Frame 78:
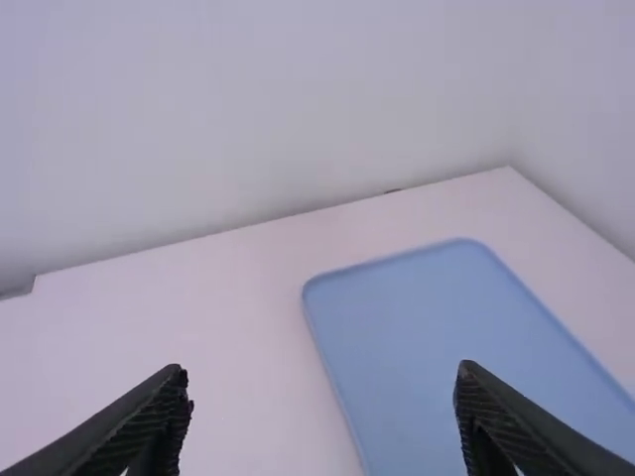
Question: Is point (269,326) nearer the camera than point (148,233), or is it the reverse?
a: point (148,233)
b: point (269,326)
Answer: b

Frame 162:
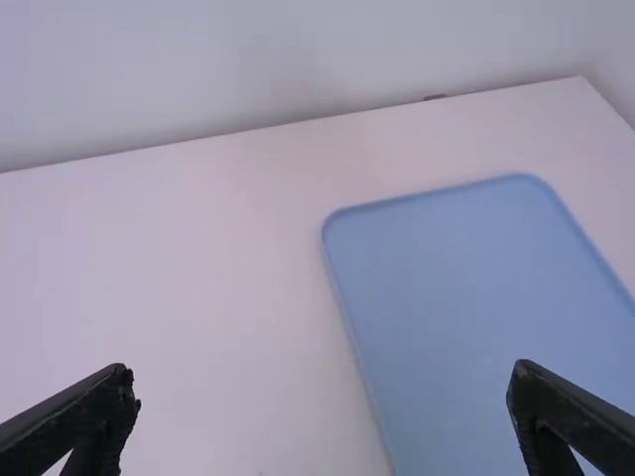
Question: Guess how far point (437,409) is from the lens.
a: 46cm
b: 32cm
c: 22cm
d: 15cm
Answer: b

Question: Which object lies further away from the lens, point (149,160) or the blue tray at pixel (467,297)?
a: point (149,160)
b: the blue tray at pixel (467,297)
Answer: a

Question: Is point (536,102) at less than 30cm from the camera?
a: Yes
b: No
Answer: b

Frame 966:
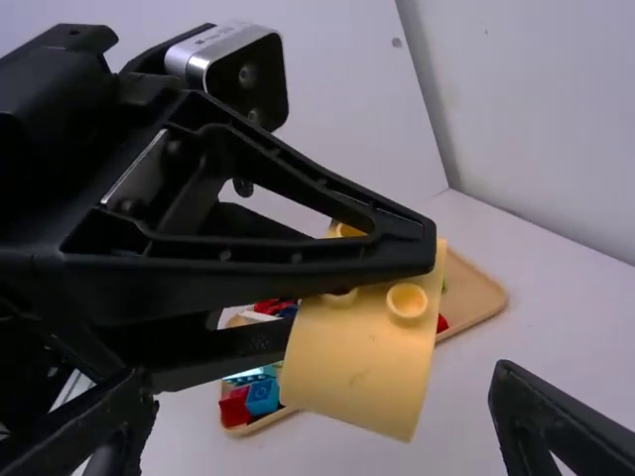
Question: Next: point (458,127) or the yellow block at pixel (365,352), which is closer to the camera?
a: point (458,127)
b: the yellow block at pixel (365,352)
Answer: b

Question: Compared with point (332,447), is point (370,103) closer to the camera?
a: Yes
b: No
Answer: b

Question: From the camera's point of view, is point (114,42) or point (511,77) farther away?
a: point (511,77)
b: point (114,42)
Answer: a

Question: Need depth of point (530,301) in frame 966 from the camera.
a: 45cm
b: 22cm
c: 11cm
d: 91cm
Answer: a

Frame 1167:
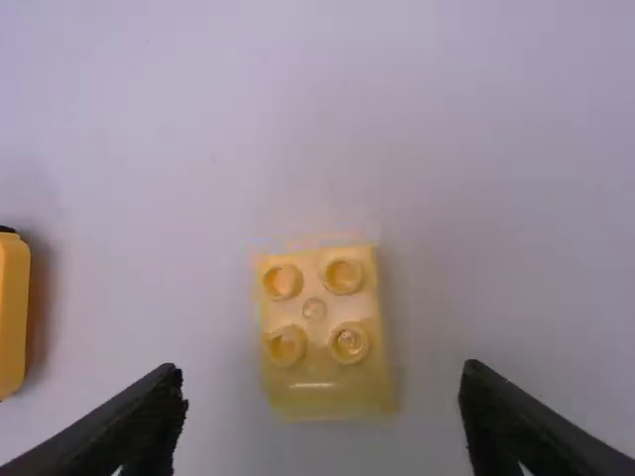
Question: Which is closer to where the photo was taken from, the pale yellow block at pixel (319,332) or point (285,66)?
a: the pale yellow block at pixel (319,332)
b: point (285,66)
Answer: a

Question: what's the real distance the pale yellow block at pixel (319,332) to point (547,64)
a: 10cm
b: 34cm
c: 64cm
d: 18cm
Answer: a

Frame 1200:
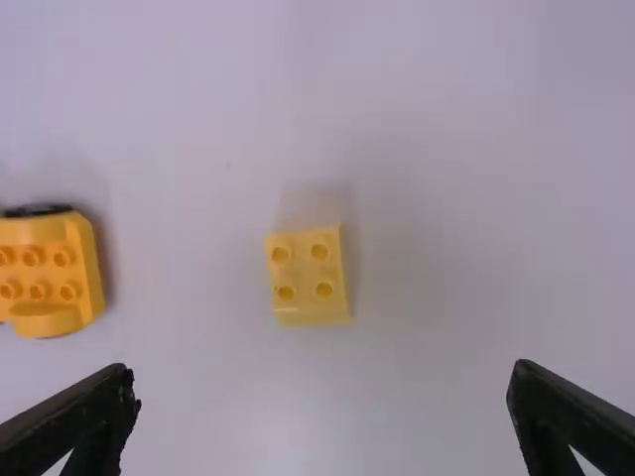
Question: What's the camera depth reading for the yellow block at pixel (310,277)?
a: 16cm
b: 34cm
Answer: a

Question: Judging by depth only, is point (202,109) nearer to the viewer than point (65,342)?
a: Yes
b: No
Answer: a

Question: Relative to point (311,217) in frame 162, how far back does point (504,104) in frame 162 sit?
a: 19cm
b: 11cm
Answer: b

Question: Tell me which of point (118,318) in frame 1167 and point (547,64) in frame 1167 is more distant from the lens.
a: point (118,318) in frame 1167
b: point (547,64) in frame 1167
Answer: a

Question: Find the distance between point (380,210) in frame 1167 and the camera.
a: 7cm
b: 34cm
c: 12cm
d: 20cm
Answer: c

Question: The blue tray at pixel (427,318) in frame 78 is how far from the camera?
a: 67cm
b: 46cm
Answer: b

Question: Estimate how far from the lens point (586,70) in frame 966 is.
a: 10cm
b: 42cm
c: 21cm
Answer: b

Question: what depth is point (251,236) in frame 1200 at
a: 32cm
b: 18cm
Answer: b

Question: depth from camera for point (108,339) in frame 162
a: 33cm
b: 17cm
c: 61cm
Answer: a

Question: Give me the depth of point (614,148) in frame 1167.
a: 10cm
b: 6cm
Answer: a

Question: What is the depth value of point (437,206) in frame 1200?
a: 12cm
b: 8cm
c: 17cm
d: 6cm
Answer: c

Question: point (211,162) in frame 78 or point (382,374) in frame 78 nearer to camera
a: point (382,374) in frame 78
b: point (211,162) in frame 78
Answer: a

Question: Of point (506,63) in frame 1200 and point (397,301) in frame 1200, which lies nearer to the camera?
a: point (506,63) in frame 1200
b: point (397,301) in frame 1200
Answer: a

